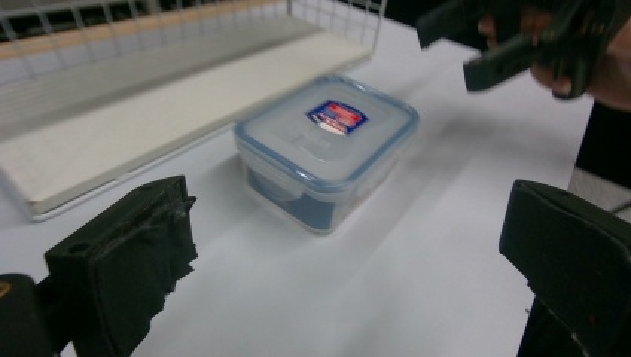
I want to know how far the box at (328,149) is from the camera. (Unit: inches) 7.9
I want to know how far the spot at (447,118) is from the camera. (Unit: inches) 13.5
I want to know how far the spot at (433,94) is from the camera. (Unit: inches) 15.0
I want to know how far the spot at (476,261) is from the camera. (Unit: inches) 8.3
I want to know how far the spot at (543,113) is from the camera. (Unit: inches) 15.0
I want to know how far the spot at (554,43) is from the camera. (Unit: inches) 7.4
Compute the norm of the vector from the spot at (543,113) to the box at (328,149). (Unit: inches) 12.8
